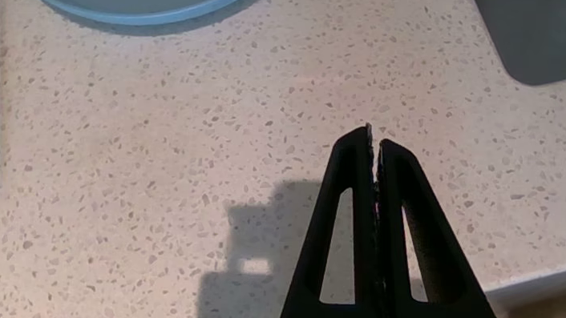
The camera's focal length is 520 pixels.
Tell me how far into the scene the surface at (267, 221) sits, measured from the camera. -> around 10.5 in
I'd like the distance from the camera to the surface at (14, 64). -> around 12.5 in
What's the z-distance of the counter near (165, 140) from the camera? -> around 11.4 in
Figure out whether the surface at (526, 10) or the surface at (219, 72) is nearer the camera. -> the surface at (219, 72)
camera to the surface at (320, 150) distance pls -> around 11.0 in
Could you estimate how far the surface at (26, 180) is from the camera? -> around 11.3 in
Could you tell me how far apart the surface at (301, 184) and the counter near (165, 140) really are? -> around 3.1 in
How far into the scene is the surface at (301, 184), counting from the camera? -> around 10.7 in
